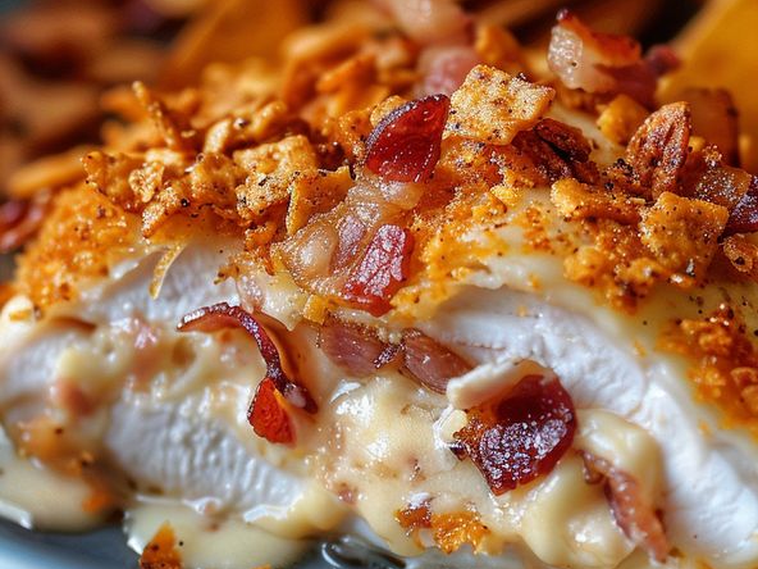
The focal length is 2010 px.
Range to the crispy bacon bit located at 273,381?
1. 8.9 cm
2. 18.8 cm
Answer: 2.
Along the viewing direction, how far away is point 209,239?
1. 34.0 cm
2. 19.3 cm
Answer: 2.
Find the distance between point 555,449 and the camera.
1. 10.1 cm
2. 17.8 cm
3. 31.3 cm
4. 55.1 cm
Answer: 2.
Please verify whether the lens is less than 30 cm from point 179,409.
1. Yes
2. No
Answer: 1.
